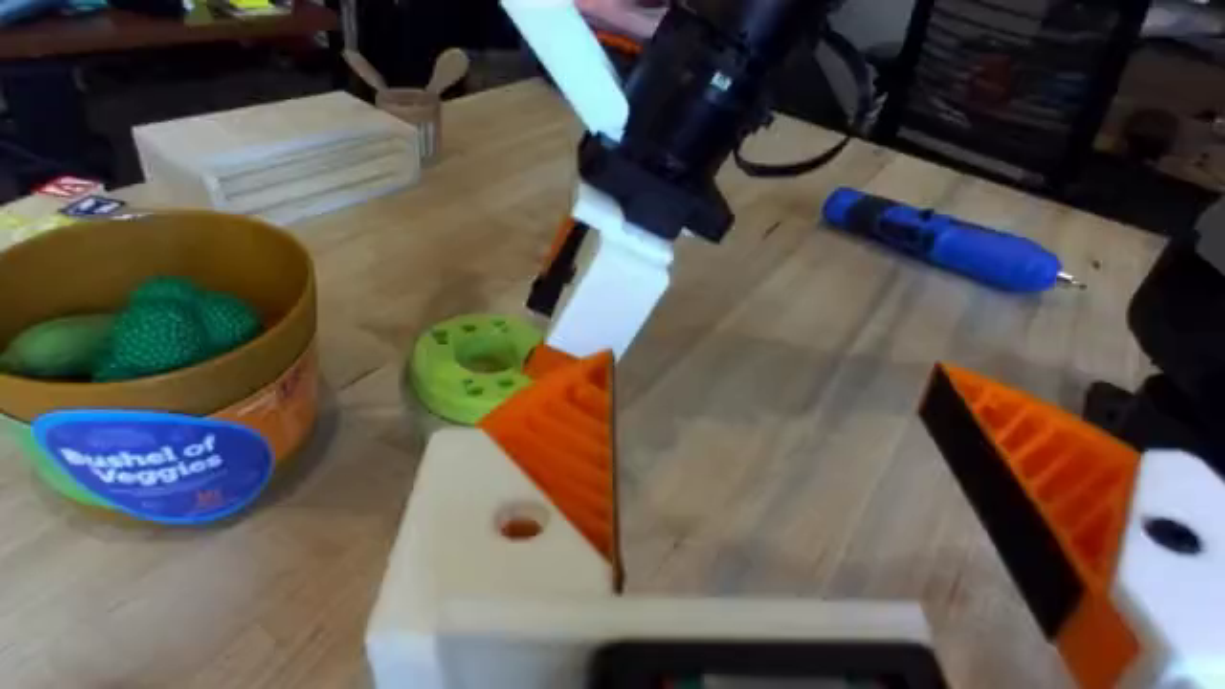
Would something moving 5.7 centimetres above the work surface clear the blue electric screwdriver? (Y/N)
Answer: Y
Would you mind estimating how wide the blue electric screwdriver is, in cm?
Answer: 4
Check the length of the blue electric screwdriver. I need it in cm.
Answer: 25
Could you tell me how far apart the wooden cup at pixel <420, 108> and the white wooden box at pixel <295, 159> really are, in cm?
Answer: 13
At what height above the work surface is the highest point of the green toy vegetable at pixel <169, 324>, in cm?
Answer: 11
